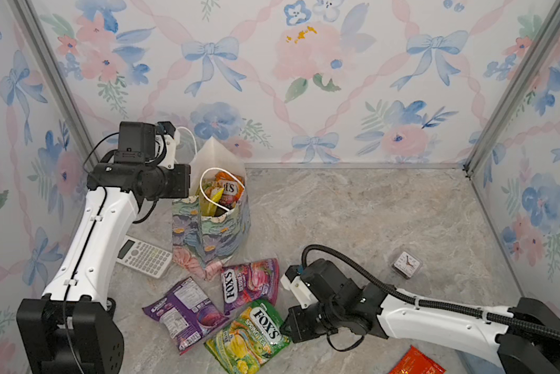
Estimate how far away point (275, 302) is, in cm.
93.8
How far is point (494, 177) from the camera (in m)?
1.190
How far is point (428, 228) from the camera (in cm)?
109.7
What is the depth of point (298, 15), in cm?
92.0
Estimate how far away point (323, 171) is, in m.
1.219
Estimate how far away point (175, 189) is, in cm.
75.6
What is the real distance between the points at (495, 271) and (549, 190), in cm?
23.1
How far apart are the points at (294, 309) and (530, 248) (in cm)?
68.2
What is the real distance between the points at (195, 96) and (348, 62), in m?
0.419
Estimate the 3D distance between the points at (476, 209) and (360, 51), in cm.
56.0
